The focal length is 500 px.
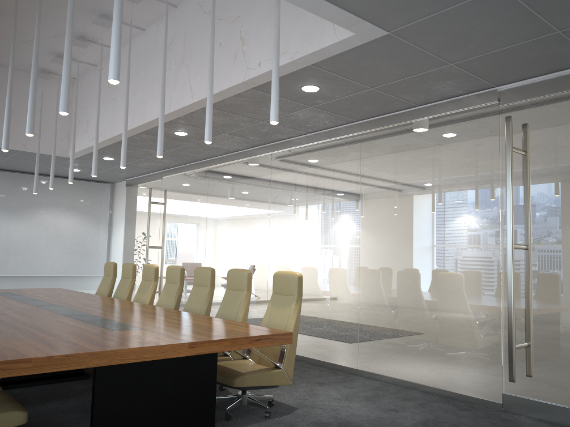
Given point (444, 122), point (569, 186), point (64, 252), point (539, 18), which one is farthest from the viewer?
point (64, 252)

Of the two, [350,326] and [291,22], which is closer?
[291,22]

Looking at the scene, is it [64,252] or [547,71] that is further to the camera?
[64,252]

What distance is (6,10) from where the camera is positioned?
723cm

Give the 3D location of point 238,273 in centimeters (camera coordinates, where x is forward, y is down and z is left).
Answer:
(604, 72, 56)

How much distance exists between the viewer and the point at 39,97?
980cm

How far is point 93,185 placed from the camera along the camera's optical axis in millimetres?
13382

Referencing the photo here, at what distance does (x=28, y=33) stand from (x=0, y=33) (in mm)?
437

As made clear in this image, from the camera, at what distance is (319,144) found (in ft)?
25.3

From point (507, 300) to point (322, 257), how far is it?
291 centimetres

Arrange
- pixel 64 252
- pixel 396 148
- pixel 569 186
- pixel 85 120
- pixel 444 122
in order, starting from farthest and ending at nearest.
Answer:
pixel 64 252 > pixel 85 120 > pixel 396 148 > pixel 444 122 > pixel 569 186

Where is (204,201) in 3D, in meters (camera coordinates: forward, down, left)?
(10.13, -0.25, 1.62)

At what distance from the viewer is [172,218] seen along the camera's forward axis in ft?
36.4

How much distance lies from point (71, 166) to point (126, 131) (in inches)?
79.0

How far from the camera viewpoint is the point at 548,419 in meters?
4.94

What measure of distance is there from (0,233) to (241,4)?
9.19m

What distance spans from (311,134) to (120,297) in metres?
4.14

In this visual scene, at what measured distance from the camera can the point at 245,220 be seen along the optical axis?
9.04 m

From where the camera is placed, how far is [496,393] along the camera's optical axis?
5.34 metres

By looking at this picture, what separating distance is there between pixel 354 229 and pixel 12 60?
4.66 metres

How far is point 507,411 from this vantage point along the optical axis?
5.25 meters

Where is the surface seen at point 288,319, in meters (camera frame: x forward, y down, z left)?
(5.27, 1.11, -0.04)

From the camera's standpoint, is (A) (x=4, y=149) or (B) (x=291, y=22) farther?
(A) (x=4, y=149)
